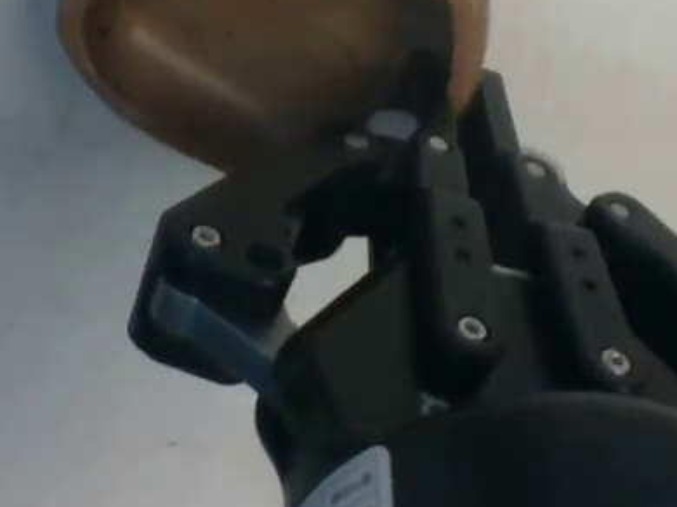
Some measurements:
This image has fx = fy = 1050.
<question>From this vantage point, how far off is the point at [32, 89] in inches?</question>
<answer>11.2</answer>
<question>I want to know how far the point at [158, 195] is from the point at [0, 28]. In inches, please.</question>
<answer>2.8</answer>
<question>Tell me which of the point at [87, 101] and the point at [637, 87] is more distant from the lens.</question>
<answer>point at [637, 87]</answer>
<question>Now find how far the point at [124, 146] is from the point at [87, 101]. In inches, please.</question>
<answer>0.7</answer>
